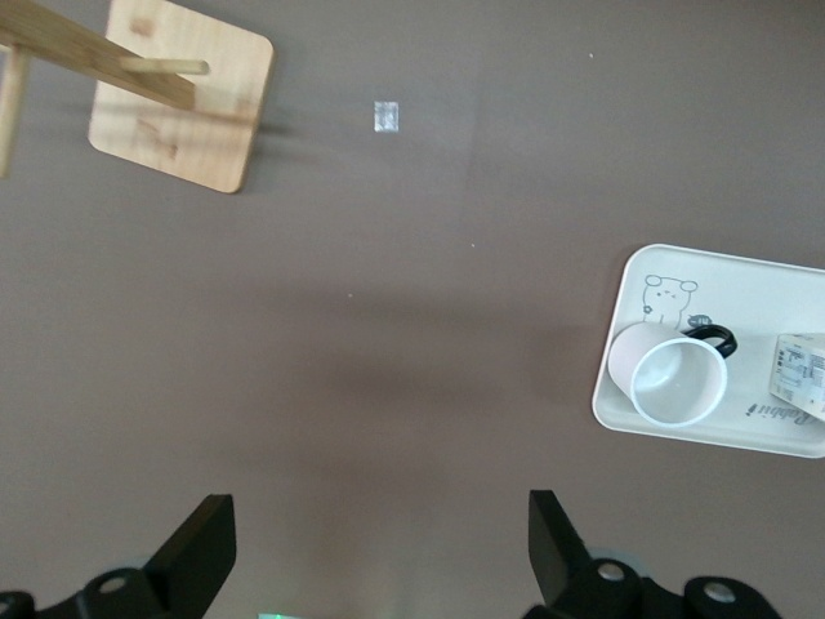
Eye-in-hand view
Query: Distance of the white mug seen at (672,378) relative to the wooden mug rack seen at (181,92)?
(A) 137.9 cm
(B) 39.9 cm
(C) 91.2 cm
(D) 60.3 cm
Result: D
